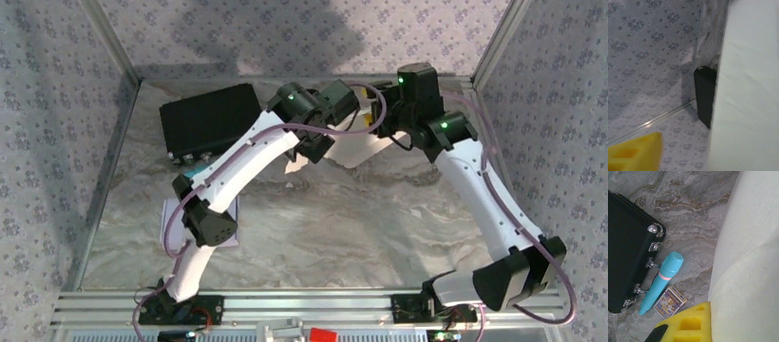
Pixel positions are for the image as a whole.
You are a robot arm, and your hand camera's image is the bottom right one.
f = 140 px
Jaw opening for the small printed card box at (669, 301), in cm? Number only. 6.1
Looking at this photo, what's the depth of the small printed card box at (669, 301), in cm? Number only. 38.2
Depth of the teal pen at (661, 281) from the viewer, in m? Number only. 0.360
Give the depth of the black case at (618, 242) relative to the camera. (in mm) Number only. 354
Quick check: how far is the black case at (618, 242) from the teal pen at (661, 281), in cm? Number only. 14.8
